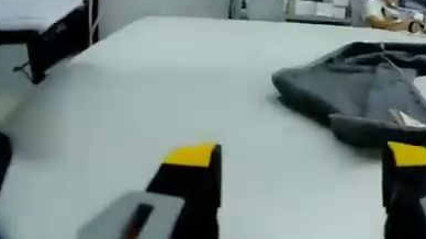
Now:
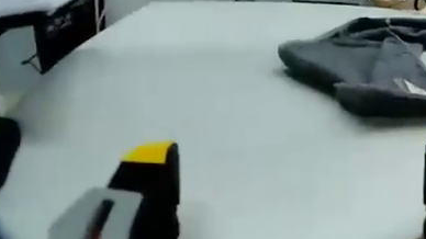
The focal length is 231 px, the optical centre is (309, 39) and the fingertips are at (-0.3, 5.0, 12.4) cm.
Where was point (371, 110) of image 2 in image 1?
[366, 141]
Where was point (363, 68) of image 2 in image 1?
[358, 97]
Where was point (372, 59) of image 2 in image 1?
[366, 87]
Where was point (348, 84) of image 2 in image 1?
[343, 116]
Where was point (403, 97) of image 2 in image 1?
[398, 129]
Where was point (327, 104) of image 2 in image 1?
[321, 134]
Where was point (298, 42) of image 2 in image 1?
[292, 69]
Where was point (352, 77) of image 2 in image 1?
[347, 108]
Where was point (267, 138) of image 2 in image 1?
[261, 169]
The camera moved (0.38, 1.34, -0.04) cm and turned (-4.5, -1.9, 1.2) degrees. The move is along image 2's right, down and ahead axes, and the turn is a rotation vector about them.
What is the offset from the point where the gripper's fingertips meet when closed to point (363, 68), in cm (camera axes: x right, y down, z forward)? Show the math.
In image 1: (358, 97)
Lens distortion: small
Without the rotation = (358, 97) rotated by (4.5, 1.9, -1.2) degrees = (366, 77)
Parallax in y = 77 - 68 = 9 px, too small to triangulate
Depth by eye ≈ 31.9 cm
Right of the camera ≈ 7.7 cm
Down from the camera ≈ 4.1 cm
From the fingertips = (right, down, depth) - fingertips = (7.7, 4.1, 31.9) - (-0.3, 5.0, 12.4) = (8.0, -0.9, 19.5) cm
Is that point where the fingertips would close? no
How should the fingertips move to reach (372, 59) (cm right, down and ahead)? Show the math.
In image 1: (366, 87)
Lens distortion: small
Without the rotation = (366, 87) rotated by (4.5, 1.9, -1.2) degrees = (374, 67)
Parallax in y = 67 - 59 = 8 px, too small to triangulate
Depth by eye ≈ 36.8 cm
Right of the camera ≈ 10.4 cm
Down from the camera ≈ 3.3 cm
From the fingertips = (right, down, depth) - fingertips = (10.4, 3.3, 36.8) - (-0.3, 5.0, 12.4) = (10.7, -1.7, 24.4) cm
Is that point where the fingertips would close? no
